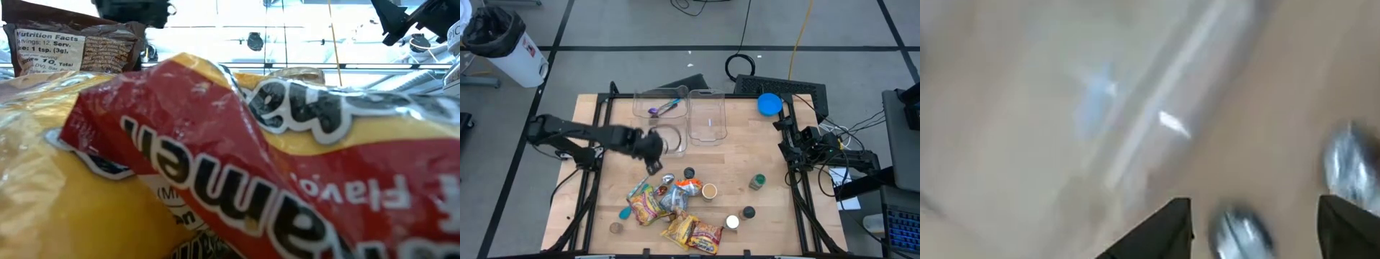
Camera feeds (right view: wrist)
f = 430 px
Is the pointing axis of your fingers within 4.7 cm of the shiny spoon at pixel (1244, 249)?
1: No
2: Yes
1
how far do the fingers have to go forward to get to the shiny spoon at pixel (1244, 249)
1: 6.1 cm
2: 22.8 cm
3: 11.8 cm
3
